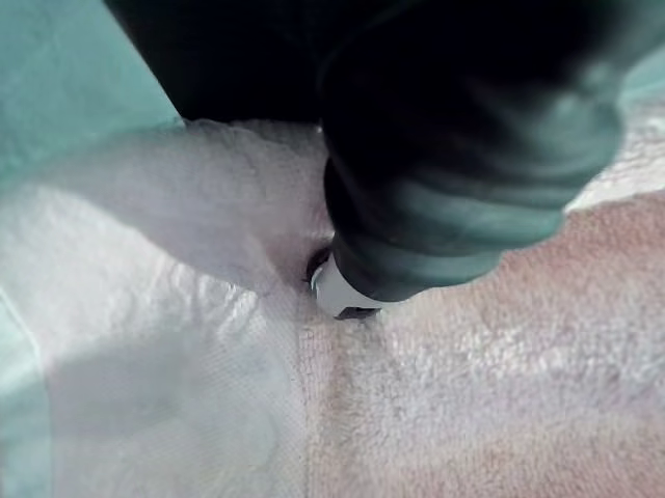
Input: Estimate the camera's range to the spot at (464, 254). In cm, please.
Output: It's about 7.5 cm away.
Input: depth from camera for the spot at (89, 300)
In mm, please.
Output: Somewhere near 151 mm.
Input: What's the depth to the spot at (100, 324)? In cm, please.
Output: About 15.0 cm.
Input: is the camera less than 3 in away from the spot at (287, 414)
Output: nope
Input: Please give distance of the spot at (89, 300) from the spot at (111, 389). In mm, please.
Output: 44 mm or so.
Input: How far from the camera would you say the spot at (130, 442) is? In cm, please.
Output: 14.1 cm, roughly.
